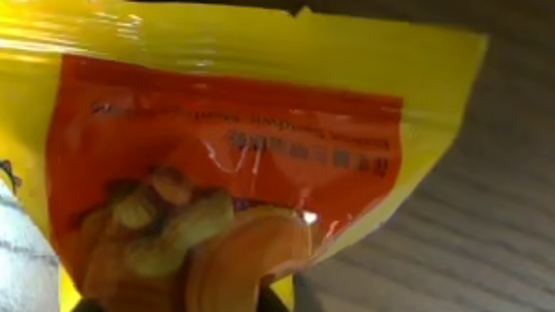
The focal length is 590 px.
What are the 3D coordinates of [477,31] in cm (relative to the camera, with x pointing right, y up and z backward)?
(3.4, 2.2, -10.8)

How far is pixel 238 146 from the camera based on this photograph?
0.079 metres

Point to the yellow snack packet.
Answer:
(221, 154)

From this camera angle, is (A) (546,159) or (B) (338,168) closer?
(B) (338,168)

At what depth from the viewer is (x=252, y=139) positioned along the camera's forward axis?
0.080m

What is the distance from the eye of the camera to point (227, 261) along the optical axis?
0.257 ft

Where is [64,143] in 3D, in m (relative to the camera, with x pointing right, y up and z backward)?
(-0.028, 0.002, -0.075)

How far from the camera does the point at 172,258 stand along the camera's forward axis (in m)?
0.077

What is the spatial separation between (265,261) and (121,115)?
27mm

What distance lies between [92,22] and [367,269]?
2.97 inches

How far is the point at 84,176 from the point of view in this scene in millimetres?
76

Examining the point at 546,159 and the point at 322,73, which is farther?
the point at 546,159

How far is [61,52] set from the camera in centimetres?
7.6

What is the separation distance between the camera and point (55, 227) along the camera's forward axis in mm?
77

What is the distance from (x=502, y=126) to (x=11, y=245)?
0.306 feet

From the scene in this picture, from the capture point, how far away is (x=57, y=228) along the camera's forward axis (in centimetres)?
7.7

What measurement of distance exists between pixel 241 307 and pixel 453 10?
2.45 inches
